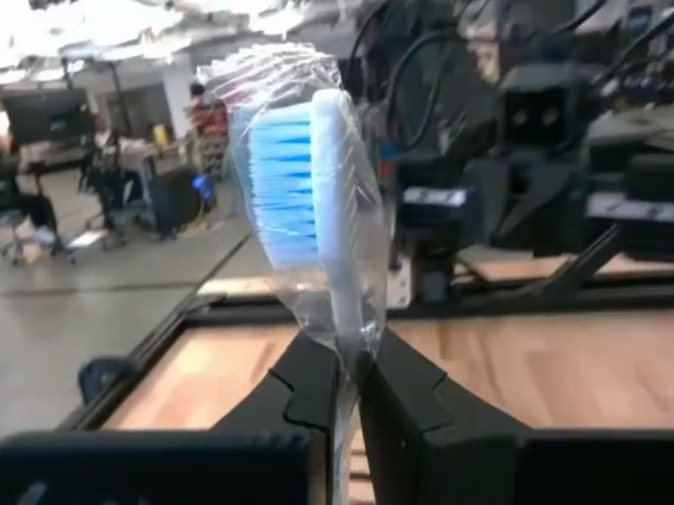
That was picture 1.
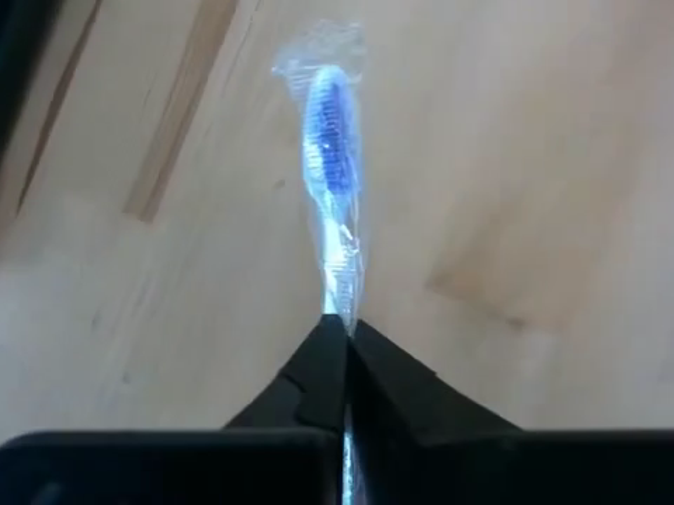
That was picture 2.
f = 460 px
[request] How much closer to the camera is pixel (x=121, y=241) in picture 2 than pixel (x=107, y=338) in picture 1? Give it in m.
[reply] 2.32 m
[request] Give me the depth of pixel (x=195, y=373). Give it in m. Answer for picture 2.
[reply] About 0.14 m
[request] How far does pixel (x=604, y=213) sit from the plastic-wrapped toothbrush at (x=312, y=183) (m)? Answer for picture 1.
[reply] About 0.26 m
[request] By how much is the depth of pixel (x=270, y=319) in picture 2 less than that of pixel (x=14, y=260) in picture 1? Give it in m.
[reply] 4.05 m
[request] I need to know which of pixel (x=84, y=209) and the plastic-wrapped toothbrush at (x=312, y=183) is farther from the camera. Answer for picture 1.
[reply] Pixel (x=84, y=209)
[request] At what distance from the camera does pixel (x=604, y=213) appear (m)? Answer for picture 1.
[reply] About 0.28 m
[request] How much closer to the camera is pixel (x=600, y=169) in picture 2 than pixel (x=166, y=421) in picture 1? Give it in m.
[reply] 0.32 m
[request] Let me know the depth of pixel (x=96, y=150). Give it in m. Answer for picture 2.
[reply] About 0.14 m
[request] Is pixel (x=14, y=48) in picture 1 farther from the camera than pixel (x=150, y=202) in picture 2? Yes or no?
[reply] Yes
